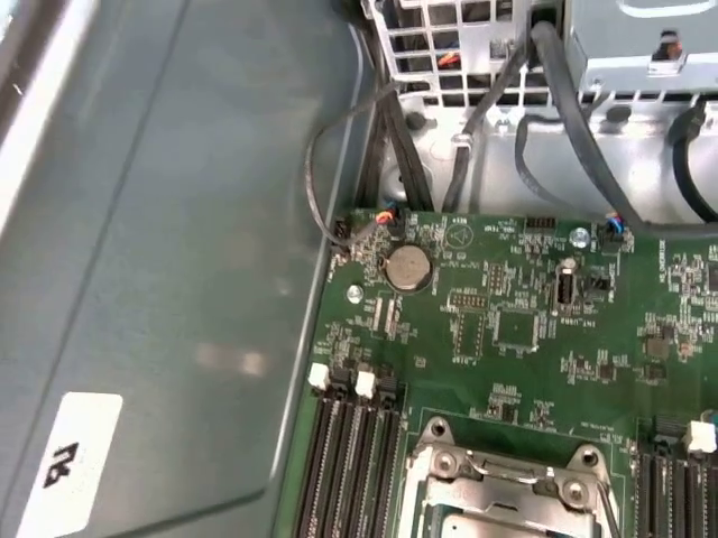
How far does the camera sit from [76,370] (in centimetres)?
7.9

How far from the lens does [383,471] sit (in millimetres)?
125

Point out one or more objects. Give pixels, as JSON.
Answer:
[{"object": "cpu cover", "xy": [511, 476]}, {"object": "green circuit board", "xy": [505, 325]}, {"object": "bare case panel", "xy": [169, 280]}]

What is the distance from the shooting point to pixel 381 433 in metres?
0.127
